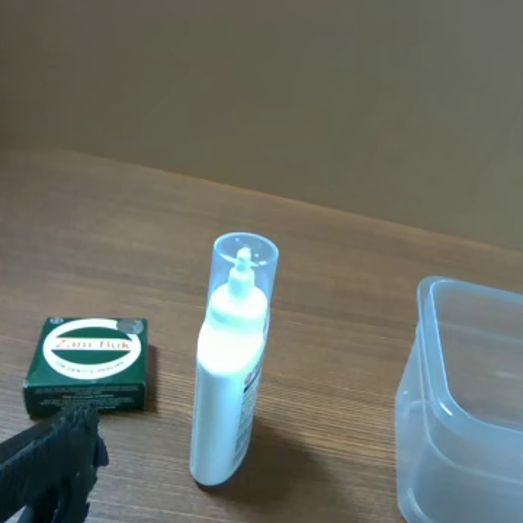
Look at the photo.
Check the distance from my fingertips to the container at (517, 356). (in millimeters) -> It measures 271 millimeters.
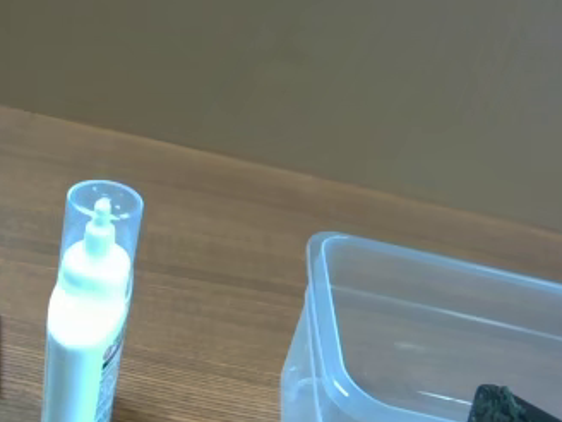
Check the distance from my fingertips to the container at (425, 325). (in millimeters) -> It measures 270 millimeters.
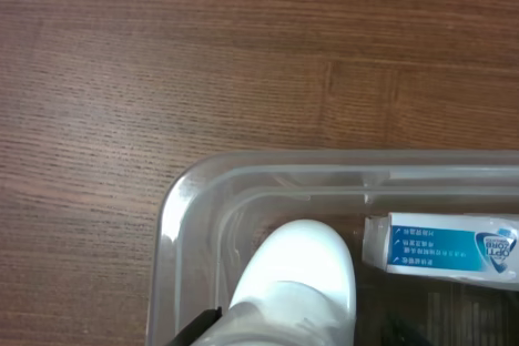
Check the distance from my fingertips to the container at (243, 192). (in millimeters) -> It measures 105 millimeters.
